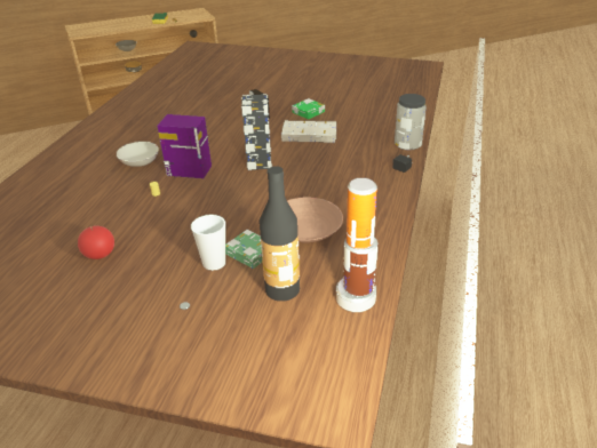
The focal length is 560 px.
Estimate the camera's range to the can at column 359, row 269. (Unit: metres) Reply in plain English.

The can at column 359, row 269 sits about 1.1 meters away.

Depth check: is the cup at column 211, row 242 in front of the bowl at column 137, row 153 from the camera's point of view?

Yes.

Tell me the distance from the viewpoint to the box at column 184, row 145. (Unit: metres) Reply in plain English.

Depth: 1.6 meters.

What's the camera depth reading for point column 494, row 279 (metres)? Reply in plain English.

2.3 meters or so.

How far is point column 126, row 160 from where the picture was taken (metres)? Reply in plain English.

It's about 1.6 meters away.

